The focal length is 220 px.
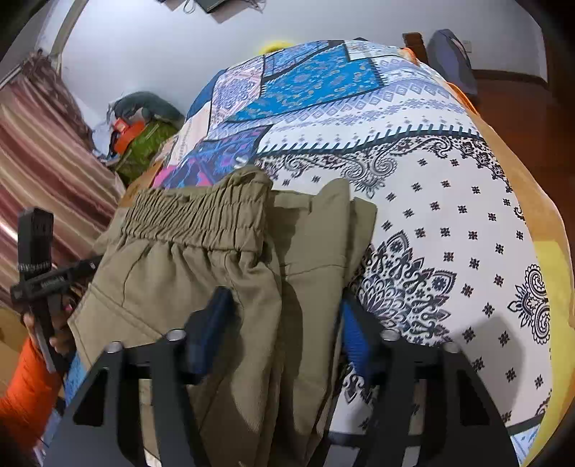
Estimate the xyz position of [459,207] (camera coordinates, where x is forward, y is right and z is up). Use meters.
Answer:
(0.107, 0.114, 0.020)

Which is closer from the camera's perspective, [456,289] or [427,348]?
[427,348]

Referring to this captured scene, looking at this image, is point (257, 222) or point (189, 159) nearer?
point (257, 222)

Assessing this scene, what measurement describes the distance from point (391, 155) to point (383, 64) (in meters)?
0.212

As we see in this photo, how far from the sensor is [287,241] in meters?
0.137

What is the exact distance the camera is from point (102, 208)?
1344 mm

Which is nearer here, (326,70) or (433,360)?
(433,360)

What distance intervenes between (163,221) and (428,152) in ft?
0.720

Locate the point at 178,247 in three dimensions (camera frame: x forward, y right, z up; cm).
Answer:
(14.7, -7.3, -0.6)

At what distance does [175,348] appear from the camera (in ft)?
0.211

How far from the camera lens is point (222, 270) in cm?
12.7

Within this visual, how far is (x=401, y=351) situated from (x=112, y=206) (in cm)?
196.7

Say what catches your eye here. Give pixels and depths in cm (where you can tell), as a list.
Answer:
- pants (216, 280)
- waistband (194, 216): 15.4 cm

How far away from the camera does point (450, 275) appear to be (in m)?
0.092

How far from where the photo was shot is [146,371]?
2.32 inches

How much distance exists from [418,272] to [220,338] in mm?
106

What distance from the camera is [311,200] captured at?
0.149 metres

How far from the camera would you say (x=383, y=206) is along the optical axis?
140 millimetres
